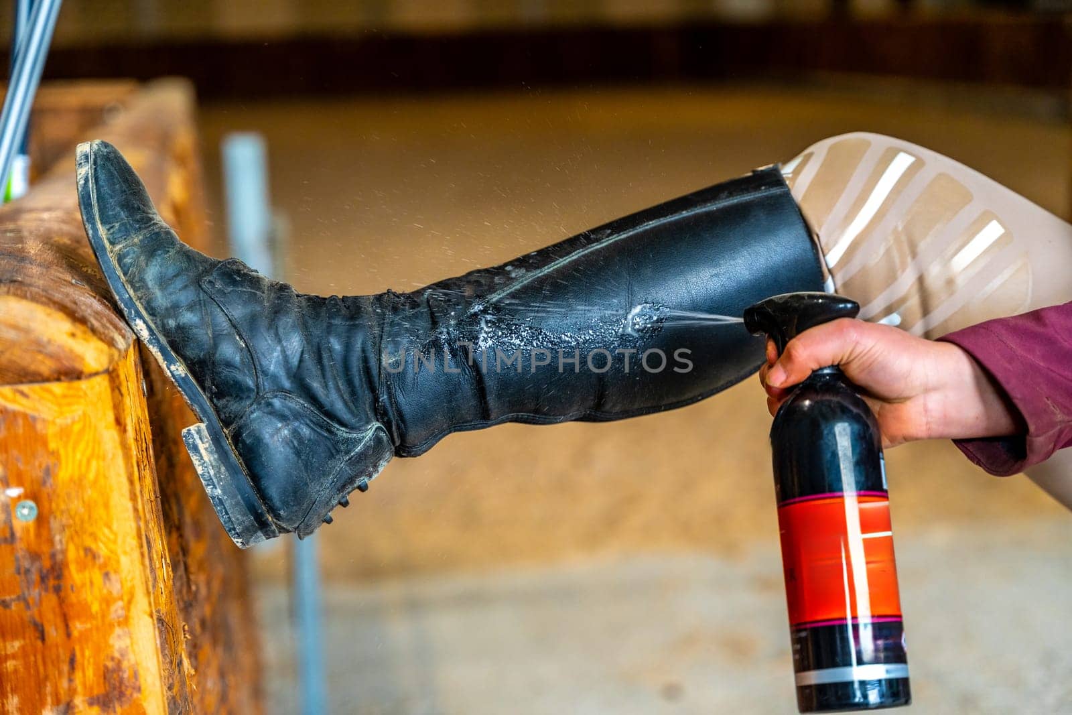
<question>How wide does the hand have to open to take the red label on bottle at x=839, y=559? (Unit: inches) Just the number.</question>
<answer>2.9</answer>
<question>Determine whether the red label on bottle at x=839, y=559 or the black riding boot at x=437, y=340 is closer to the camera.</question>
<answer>red label on bottle</answer>
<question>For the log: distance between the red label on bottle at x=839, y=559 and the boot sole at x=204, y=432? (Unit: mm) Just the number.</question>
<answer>413</answer>
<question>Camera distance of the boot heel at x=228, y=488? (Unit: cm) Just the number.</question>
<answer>103.3</answer>
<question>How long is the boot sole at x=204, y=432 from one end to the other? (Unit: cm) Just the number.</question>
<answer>26.5</answer>
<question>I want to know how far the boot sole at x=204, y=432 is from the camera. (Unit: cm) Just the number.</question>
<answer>102.8</answer>
